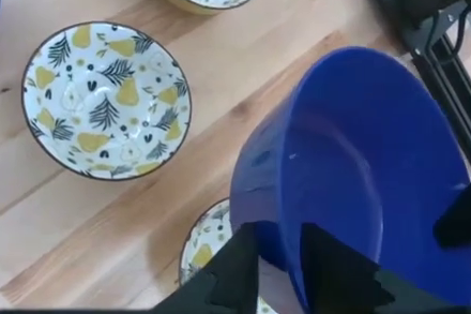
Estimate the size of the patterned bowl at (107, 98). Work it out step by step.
Actual size ~ 11.8 cm
Edges: (23, 101), (190, 101)
Apparent size = 190 - 23 = 167 px
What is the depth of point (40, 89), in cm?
24.9
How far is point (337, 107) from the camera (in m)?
0.156
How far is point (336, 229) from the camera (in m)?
0.156
